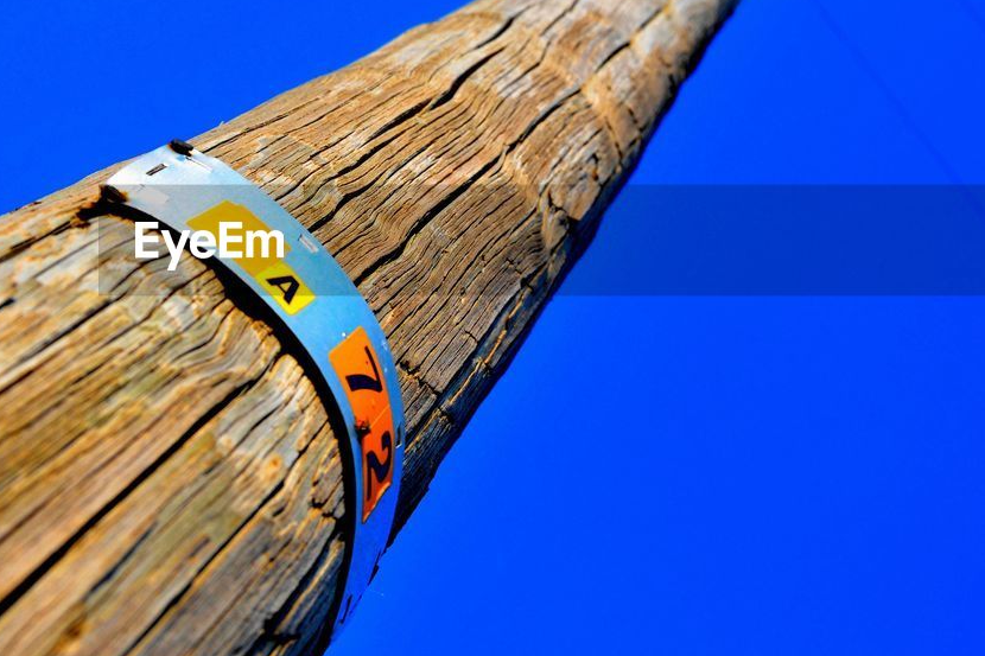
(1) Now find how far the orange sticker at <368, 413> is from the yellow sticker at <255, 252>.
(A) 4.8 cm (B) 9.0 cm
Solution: B
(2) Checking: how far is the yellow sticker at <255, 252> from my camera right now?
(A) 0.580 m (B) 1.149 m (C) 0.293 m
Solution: A
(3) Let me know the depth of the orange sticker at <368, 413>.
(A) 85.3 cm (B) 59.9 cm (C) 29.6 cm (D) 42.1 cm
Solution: B
